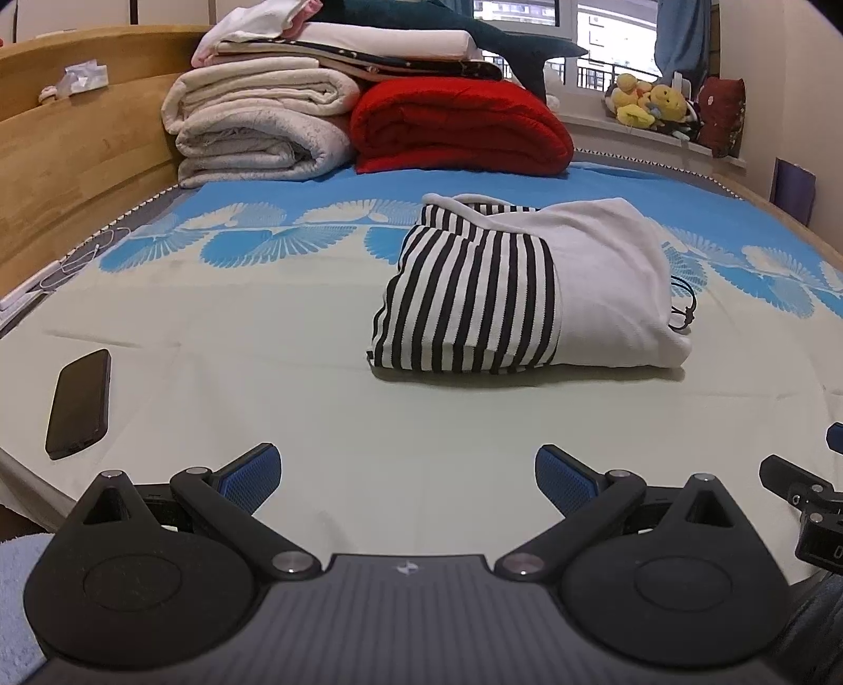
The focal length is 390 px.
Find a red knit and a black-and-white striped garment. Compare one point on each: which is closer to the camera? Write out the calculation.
Red knit: at (414, 122), depth ≈ 85.7 cm
Black-and-white striped garment: at (472, 295), depth ≈ 31.2 cm
Comparison: 31.2 < 85.7
Answer: black-and-white striped garment
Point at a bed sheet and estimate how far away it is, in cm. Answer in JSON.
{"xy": [232, 312], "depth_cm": 43.4}
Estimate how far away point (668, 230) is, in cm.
64.0
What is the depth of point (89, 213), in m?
0.728
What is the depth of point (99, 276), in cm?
56.6
